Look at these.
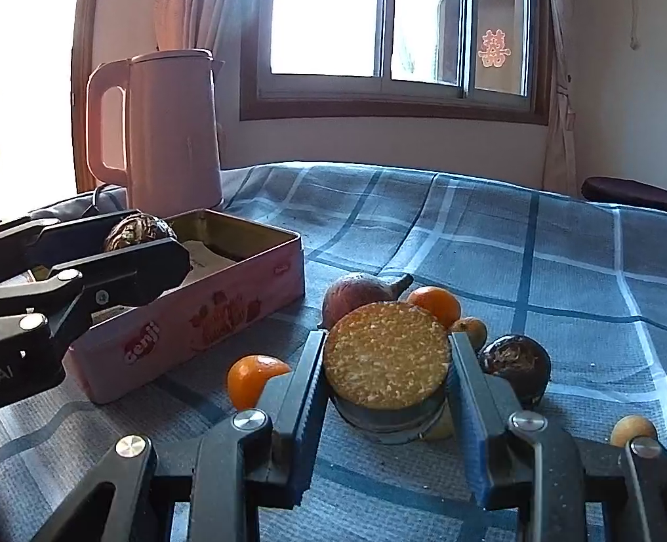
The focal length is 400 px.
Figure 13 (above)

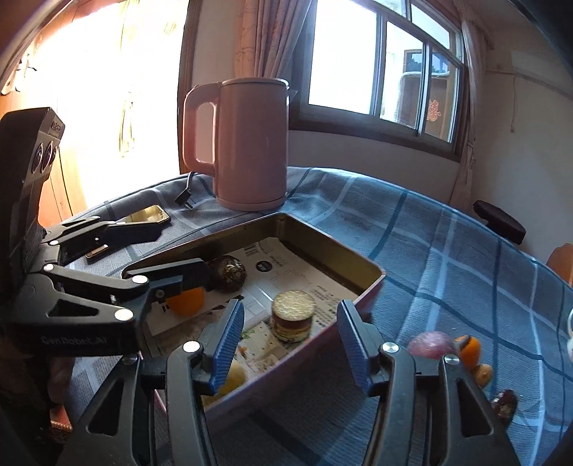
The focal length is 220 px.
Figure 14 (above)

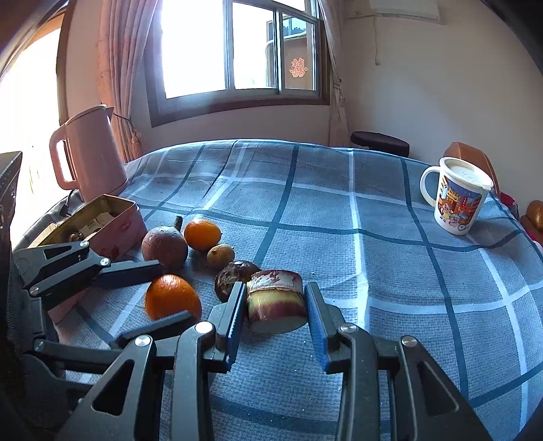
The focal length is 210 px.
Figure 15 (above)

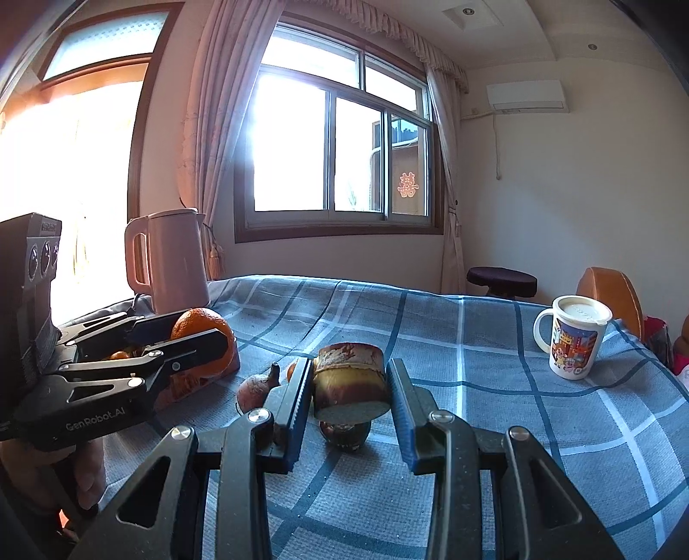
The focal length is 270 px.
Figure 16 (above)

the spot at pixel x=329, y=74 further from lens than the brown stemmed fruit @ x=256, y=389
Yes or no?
Yes
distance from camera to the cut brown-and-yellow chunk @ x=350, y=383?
Roughly 9.9 centimeters
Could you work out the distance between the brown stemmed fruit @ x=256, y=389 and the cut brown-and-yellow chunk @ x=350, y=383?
Roughly 14.9 centimeters
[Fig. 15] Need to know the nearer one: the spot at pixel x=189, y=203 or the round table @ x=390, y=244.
The round table @ x=390, y=244
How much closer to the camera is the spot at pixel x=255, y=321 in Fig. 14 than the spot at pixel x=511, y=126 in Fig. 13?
173.0 centimeters
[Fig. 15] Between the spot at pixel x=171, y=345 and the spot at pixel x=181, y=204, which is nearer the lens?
The spot at pixel x=171, y=345
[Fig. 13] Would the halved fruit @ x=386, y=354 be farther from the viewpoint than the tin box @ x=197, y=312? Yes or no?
No
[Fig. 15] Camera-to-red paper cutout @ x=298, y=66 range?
Roughly 158.2 centimeters
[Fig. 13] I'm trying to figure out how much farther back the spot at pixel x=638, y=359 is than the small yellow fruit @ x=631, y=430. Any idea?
Roughly 7.1 centimeters
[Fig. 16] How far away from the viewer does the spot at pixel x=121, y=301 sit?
Roughly 46.6 centimeters
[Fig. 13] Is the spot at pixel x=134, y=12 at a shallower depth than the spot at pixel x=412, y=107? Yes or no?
Yes
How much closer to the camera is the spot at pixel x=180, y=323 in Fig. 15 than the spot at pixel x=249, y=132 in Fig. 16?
99.5 centimeters
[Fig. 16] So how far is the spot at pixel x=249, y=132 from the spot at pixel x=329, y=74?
Roughly 82.1 centimeters
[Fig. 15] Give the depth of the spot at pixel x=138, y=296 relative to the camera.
Roughly 17.1 centimeters
